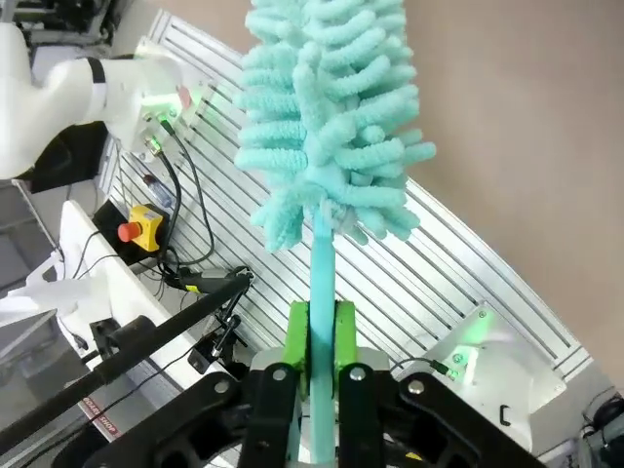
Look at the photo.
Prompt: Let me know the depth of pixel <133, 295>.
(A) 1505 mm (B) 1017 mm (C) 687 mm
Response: C

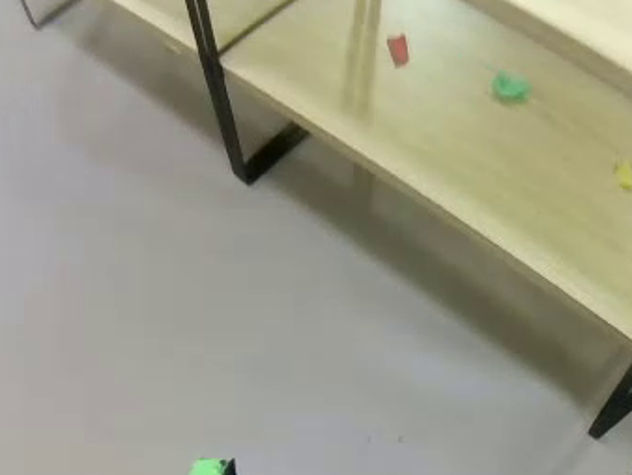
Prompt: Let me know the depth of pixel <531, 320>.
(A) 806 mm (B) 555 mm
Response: B

